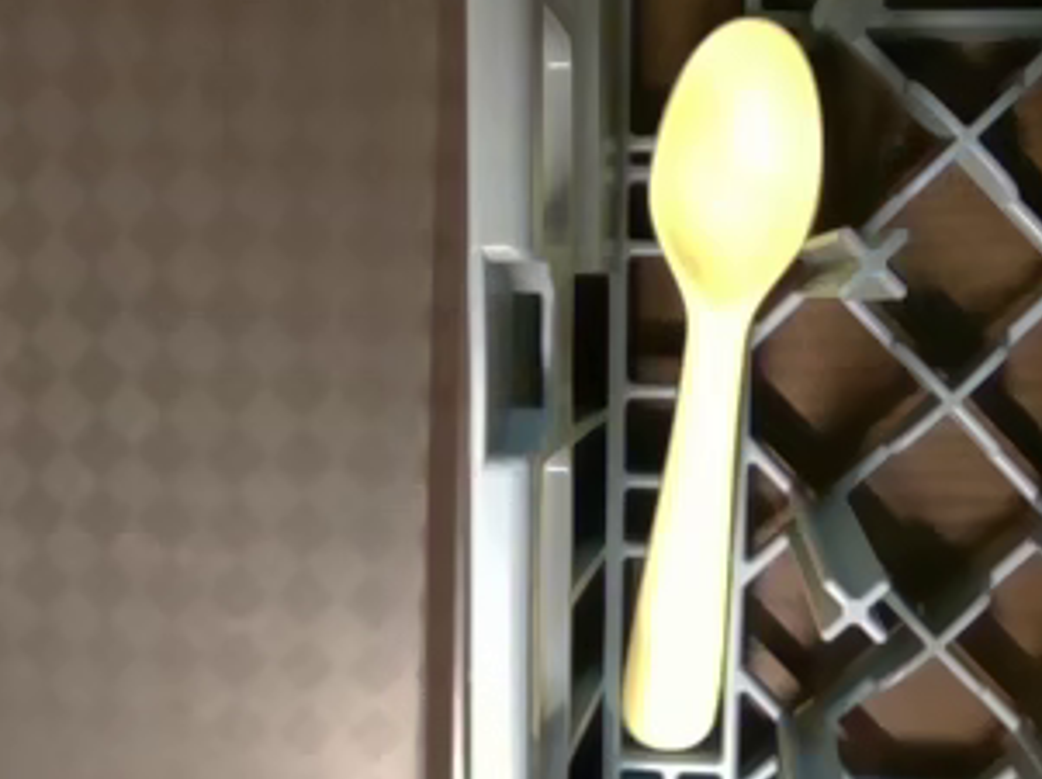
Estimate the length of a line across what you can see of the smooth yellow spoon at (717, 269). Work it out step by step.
Physical span ≈ 15.0 cm
Endpoints: (629, 726), (766, 22)
Span in the image = √((766 - 629)² + (726 - 22)²) = 717 px
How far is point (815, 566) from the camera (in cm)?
19.5
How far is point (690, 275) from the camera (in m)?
0.223
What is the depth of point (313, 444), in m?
0.272
